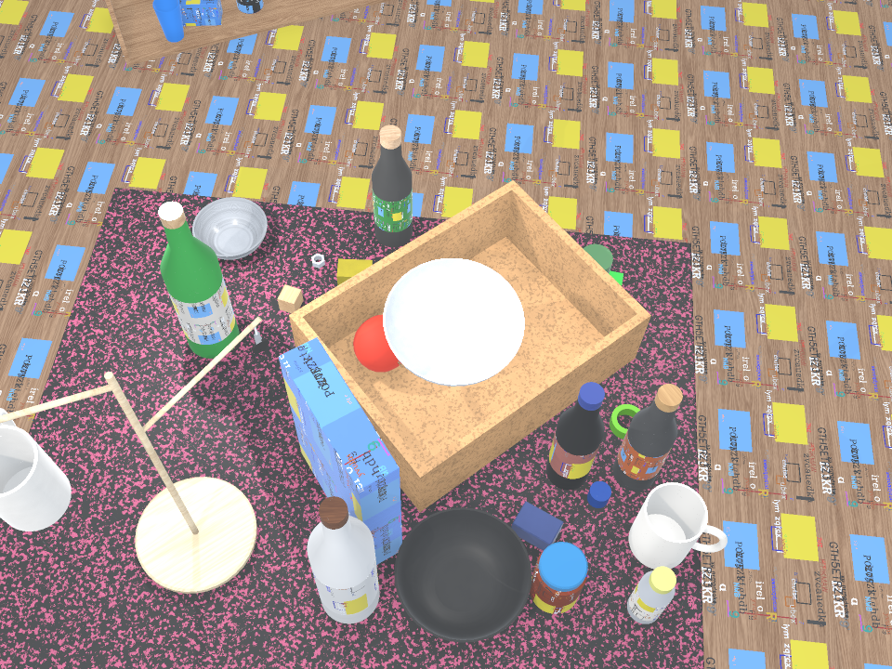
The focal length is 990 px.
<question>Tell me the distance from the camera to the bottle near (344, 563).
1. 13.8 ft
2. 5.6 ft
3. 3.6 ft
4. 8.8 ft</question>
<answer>3. 3.6 ft</answer>
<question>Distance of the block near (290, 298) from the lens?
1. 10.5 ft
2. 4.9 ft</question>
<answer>2. 4.9 ft</answer>
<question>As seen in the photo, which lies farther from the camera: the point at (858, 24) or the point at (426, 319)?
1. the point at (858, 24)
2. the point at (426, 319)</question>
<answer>1. the point at (858, 24)</answer>
